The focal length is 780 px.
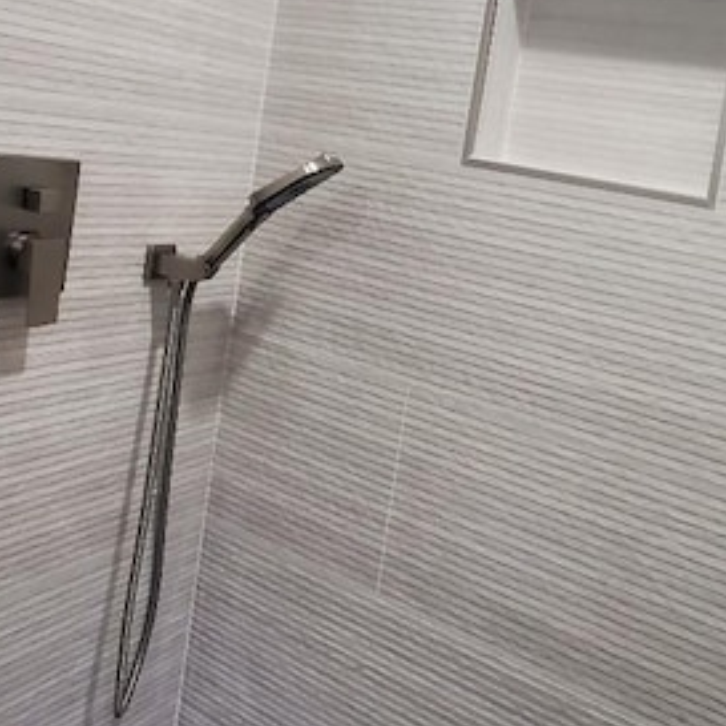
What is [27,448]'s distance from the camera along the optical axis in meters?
1.14

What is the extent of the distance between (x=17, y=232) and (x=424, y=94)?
0.54 m

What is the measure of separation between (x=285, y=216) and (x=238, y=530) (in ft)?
1.68

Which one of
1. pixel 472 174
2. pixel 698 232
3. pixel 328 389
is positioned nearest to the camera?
pixel 698 232

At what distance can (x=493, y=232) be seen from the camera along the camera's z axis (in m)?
1.02

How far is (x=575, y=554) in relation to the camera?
1.02 metres

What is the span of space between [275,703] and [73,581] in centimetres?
36

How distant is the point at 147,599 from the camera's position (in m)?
1.32

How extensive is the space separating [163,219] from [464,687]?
78cm

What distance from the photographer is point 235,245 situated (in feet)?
3.73

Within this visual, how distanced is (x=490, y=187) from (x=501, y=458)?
0.36 m

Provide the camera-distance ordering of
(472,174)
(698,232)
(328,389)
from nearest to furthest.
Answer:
(698,232) < (472,174) < (328,389)

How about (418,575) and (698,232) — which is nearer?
(698,232)

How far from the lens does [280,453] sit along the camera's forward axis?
4.27 ft

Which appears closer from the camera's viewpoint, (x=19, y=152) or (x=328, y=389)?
(x=19, y=152)

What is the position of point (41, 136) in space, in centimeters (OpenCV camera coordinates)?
(-39, -29, 100)

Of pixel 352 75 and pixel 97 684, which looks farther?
pixel 97 684

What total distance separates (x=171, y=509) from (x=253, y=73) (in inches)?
27.6

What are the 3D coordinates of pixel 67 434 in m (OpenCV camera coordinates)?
(-0.39, 0.08, 1.18)

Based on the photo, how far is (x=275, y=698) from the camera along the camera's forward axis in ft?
4.47

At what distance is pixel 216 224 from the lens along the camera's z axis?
127 centimetres

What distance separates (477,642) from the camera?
44.1 inches

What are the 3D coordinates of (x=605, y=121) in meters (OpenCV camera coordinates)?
(0.33, -0.33, 0.98)
